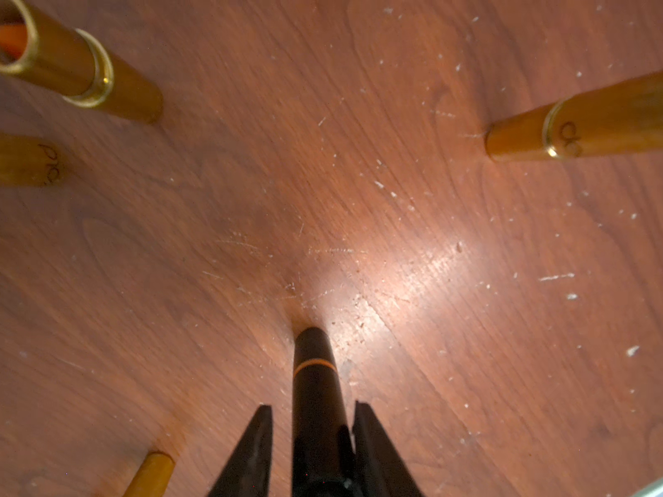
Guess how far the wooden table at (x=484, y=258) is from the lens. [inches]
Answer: 5.9 in
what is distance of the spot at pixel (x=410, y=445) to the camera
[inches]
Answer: 6.8 in
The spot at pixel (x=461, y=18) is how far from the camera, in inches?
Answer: 4.9 in
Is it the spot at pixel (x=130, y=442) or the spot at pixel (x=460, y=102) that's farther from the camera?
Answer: The spot at pixel (x=130, y=442)
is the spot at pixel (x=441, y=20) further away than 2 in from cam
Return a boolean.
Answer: True
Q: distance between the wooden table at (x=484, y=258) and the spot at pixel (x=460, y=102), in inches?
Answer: 2.9 in
